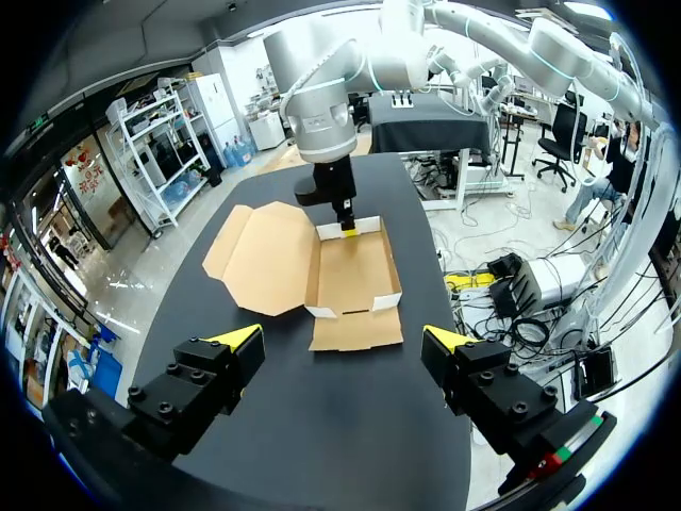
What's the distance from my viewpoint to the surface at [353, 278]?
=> Approximately 40.9 cm.
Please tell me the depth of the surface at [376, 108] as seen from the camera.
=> Roughly 146.2 cm from the viewpoint.
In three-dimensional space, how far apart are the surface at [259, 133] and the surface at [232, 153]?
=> Estimated: 60.3 cm.
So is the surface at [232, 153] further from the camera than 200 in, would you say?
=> No.
